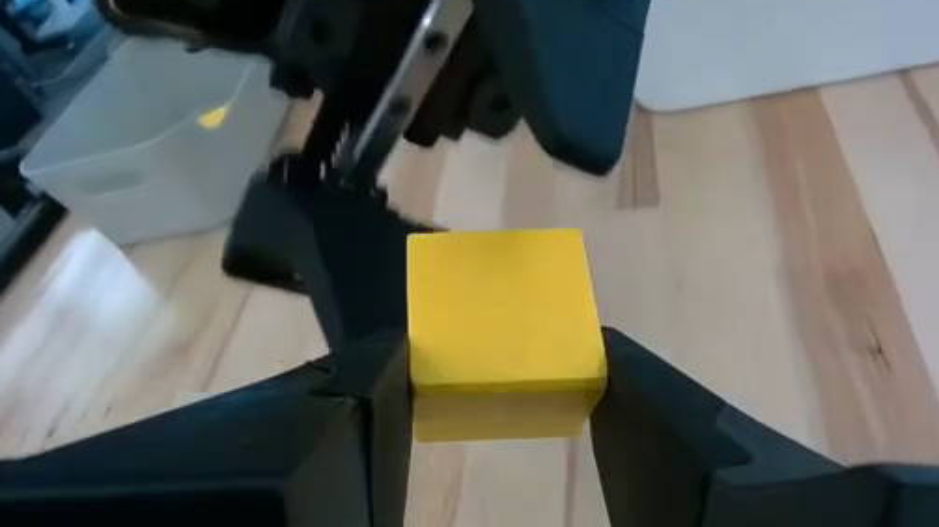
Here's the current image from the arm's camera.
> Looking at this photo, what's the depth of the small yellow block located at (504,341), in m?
0.096
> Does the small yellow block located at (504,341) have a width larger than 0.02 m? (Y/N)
Y
